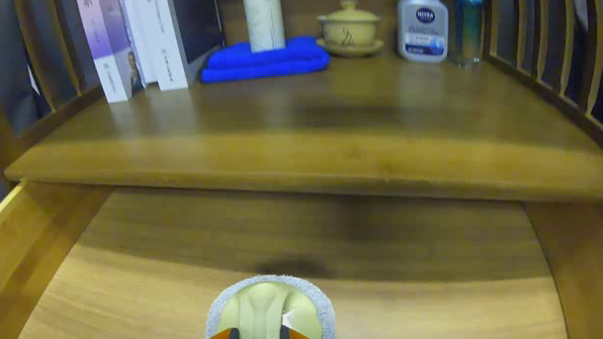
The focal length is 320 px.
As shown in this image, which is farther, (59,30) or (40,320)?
(59,30)

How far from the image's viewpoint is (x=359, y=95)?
0.265 metres

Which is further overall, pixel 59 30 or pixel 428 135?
pixel 59 30

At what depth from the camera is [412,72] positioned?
327mm

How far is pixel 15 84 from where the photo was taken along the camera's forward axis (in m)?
0.552

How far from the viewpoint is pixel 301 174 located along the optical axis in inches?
6.66

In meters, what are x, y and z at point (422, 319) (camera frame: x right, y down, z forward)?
(0.093, 0.122, 0.202)

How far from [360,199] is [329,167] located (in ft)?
0.521

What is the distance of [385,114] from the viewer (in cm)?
23.0

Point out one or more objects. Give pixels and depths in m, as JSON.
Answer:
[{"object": "white pump bottle", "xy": [261, 0], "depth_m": 0.323}, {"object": "pulled-out drawer", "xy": [1, 272], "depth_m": 0.173}, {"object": "folded blue cloth", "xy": [266, 59], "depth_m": 0.316}, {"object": "pale green brush", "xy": [263, 320], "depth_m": 0.126}, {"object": "slim blue-topped tube", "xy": [468, 20], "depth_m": 0.317}, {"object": "small lidded cup", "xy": [351, 27], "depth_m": 0.342}]

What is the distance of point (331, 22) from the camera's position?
34.7cm

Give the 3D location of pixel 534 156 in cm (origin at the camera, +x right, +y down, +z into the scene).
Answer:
(15.7, -1.6, 17.6)

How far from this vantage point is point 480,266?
0.238 m

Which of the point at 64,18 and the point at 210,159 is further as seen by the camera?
the point at 64,18

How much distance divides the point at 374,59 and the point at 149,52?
0.258 metres

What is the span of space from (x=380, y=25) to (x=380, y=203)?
0.290 metres

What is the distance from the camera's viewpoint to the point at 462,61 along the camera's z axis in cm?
35.7

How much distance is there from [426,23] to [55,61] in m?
0.425
